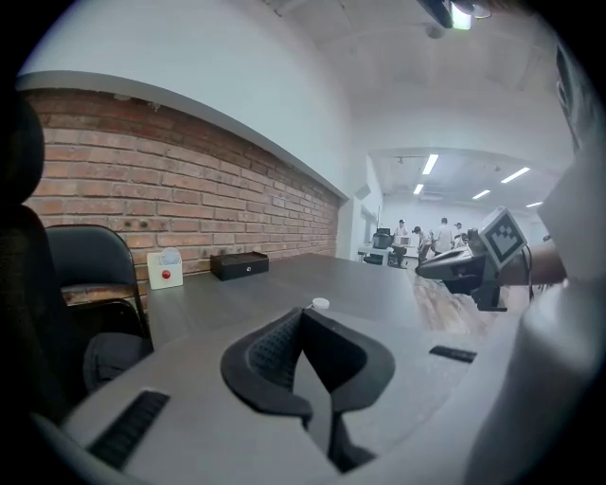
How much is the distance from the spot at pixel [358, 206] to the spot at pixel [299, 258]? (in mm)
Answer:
Roughly 1343 mm.
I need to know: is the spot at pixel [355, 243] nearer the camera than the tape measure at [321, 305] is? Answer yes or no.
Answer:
No.
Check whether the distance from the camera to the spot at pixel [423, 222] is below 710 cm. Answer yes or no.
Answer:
Yes.
